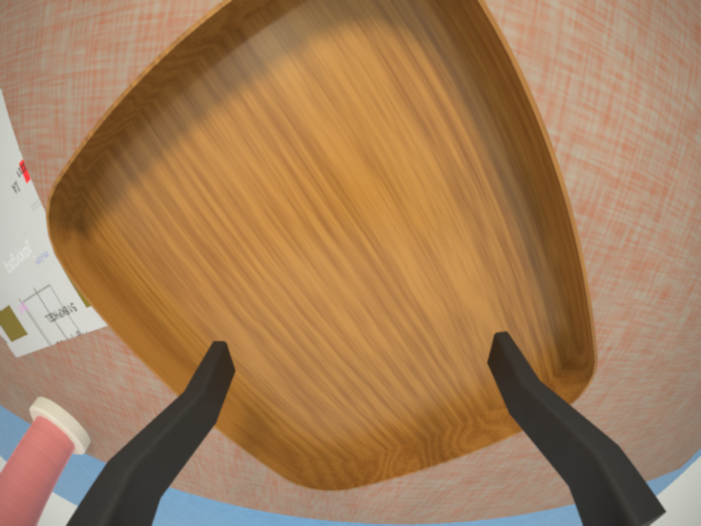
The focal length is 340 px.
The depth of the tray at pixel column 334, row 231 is 0.17m.
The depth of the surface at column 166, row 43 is 0.13m.
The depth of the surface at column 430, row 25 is 0.12m.
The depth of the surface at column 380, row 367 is 0.21m.
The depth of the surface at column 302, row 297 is 0.18m.
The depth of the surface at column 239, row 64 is 0.13m.
